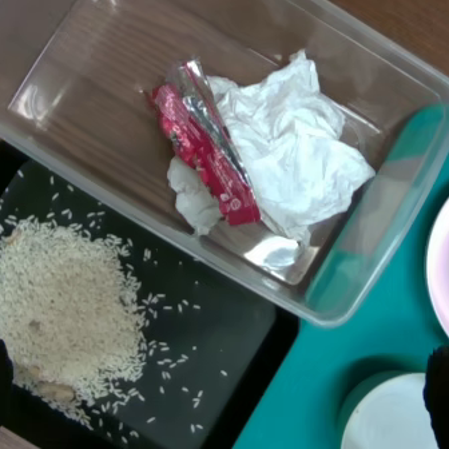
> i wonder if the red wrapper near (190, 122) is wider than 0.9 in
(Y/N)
Y
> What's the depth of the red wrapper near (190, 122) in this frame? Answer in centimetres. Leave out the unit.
32
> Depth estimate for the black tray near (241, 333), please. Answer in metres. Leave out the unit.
0.36
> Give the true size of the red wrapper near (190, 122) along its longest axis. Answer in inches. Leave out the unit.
5
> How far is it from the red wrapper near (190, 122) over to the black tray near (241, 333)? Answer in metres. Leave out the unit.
0.18
